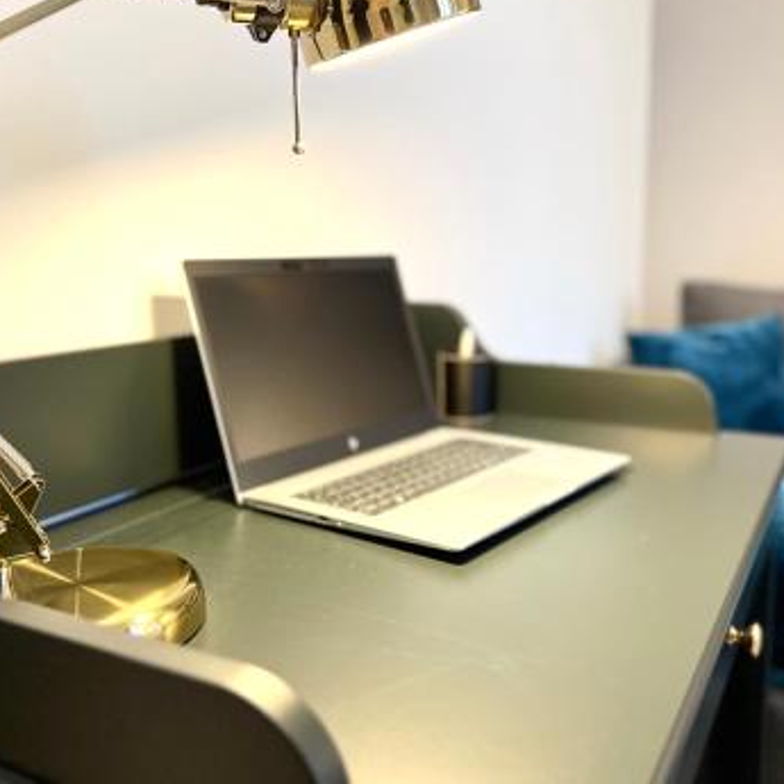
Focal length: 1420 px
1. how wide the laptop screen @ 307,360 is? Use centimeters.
about 26.8 centimeters
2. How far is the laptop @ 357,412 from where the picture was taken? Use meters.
about 1.398 meters
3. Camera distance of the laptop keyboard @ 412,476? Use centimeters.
about 129.2 centimeters
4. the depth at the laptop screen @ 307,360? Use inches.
about 53.6 inches
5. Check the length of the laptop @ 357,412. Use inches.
about 15.5 inches
